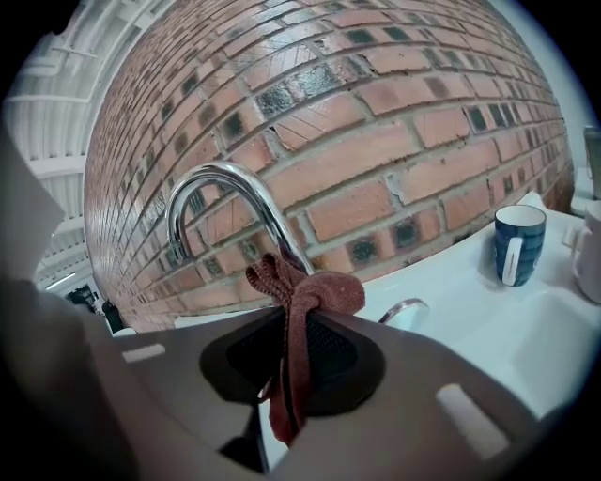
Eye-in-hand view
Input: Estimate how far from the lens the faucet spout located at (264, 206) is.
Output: ~12 cm
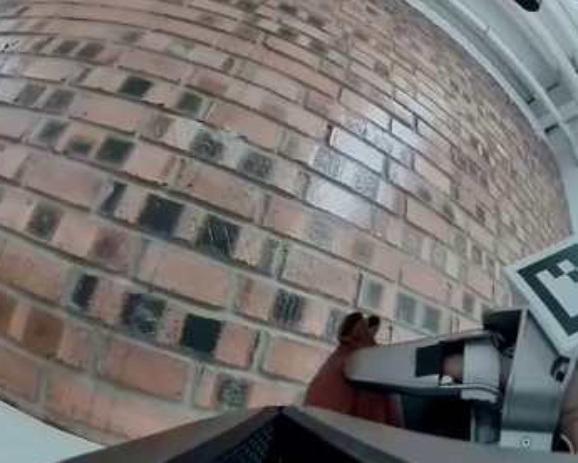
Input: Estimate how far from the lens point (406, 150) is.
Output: ~51 cm
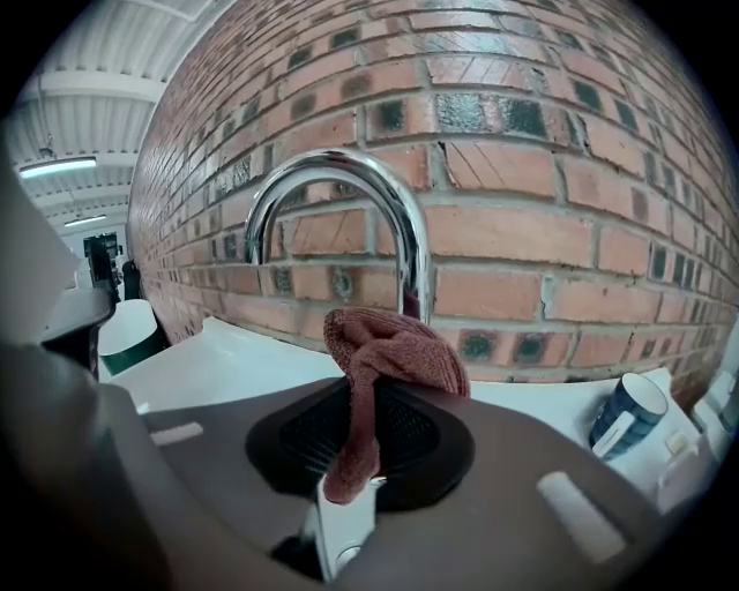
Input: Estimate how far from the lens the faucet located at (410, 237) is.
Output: ~9 cm
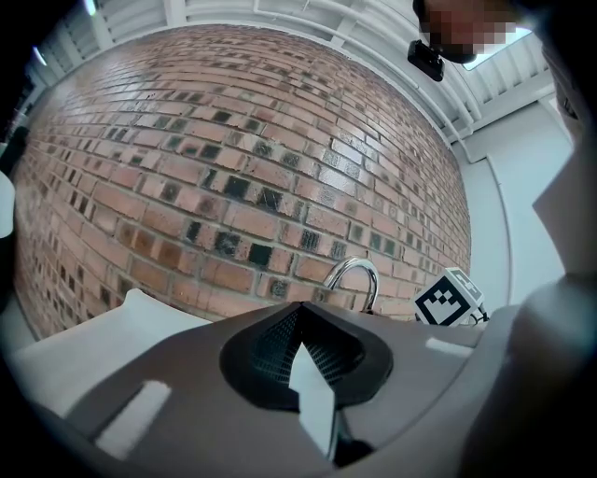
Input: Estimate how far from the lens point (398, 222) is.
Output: ~43 cm
